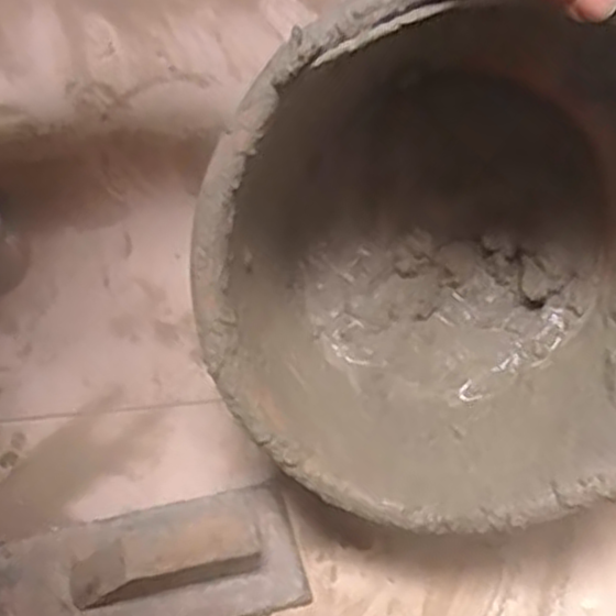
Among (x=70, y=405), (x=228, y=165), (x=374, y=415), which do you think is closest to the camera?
(x=228, y=165)

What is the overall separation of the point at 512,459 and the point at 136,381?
0.258 m

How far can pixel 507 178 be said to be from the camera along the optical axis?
1.813 feet

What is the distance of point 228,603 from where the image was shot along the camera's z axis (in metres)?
0.498

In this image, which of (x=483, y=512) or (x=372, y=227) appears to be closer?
(x=483, y=512)

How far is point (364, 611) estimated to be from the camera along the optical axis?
507mm

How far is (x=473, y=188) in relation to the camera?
1.809 ft

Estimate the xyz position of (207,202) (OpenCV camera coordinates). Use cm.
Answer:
(-4.9, -5.0, 41.4)

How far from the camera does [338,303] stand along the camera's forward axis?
54.2 centimetres

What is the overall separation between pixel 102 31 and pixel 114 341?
12.56 inches

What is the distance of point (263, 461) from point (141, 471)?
80 mm

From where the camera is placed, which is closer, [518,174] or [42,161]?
[518,174]

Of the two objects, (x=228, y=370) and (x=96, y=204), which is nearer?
(x=228, y=370)

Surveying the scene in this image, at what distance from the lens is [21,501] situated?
0.523 metres

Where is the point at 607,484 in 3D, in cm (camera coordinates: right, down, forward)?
(15.1, 9.0, 43.0)

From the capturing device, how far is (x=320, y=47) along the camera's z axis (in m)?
0.389

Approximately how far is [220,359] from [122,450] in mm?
152

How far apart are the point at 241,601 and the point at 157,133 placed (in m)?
0.385

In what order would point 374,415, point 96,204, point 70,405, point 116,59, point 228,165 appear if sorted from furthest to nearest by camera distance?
point 116,59 → point 96,204 → point 70,405 → point 374,415 → point 228,165

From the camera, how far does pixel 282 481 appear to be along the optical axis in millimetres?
547

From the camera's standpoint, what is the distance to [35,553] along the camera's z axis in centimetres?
50.1

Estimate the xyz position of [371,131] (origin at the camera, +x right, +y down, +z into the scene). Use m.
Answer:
(0.039, -0.109, 0.544)

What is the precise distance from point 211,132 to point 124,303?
0.177 metres
